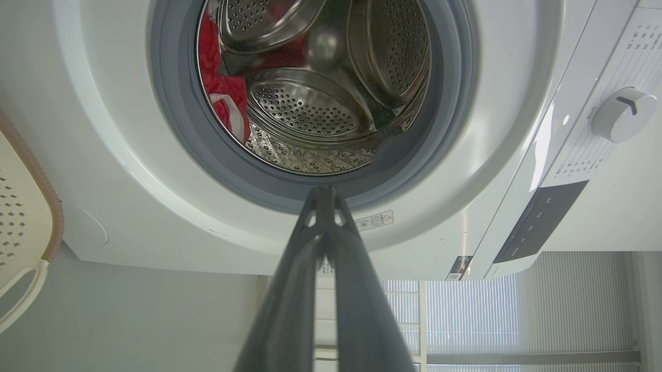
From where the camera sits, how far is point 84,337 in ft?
1.625

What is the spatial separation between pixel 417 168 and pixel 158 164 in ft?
1.120

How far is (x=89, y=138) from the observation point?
30.3cm

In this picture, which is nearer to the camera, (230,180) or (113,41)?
(113,41)

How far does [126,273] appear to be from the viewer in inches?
23.93

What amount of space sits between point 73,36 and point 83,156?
0.150 meters

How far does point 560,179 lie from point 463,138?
14.7 centimetres

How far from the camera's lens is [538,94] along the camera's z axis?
9.85 inches

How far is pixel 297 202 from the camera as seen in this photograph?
367mm

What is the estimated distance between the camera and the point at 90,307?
1.685 ft

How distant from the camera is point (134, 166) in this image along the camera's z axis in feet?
1.091

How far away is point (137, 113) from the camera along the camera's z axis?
0.303 m

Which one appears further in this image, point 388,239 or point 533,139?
point 388,239

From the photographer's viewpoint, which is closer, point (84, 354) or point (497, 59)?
point (497, 59)

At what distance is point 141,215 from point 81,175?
0.301 feet

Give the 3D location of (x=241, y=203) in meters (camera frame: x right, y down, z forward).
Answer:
(-0.128, 0.037, 0.370)

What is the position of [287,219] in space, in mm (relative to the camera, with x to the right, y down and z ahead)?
(-61, 60, 377)
